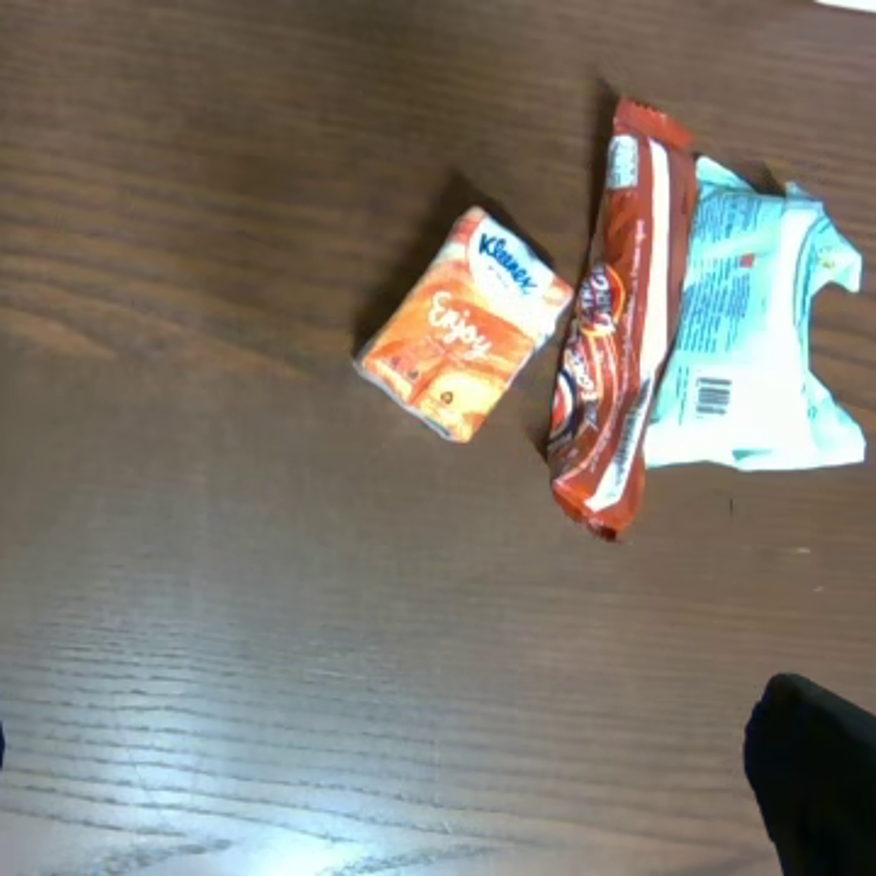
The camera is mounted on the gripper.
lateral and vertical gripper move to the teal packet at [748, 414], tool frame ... 5.6 inches right and 1.9 inches down
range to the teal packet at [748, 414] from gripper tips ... 9.8 inches
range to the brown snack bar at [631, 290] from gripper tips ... 9.5 inches
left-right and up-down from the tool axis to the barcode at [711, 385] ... 5.1 inches right and 1.6 inches down
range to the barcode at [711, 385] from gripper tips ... 9.7 inches
